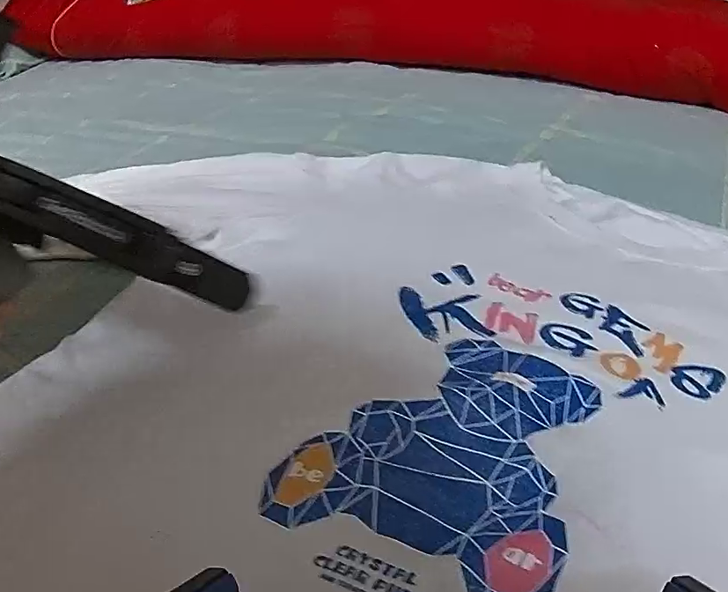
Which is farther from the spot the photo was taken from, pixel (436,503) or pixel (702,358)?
Pixel (702,358)

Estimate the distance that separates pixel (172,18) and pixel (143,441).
85.0 cm

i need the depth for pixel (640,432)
22.7 cm

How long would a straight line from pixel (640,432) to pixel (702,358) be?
6.3 cm

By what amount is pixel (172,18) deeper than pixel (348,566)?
72.0 cm

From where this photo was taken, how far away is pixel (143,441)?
23.9 cm

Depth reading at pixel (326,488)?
21.5 cm

